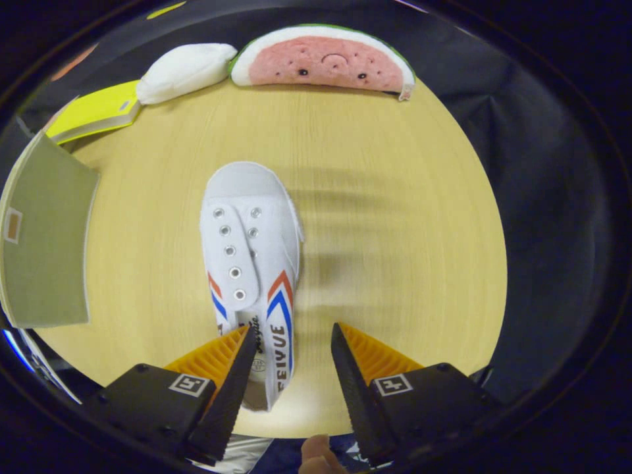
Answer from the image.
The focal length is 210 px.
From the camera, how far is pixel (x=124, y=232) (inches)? 7.5 in
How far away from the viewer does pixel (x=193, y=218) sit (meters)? 0.207 m
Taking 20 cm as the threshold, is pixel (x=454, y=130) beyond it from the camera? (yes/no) yes
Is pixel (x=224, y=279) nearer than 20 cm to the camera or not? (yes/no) yes
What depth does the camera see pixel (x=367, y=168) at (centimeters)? 24.1 cm
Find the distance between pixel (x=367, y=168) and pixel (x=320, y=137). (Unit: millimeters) 76 mm
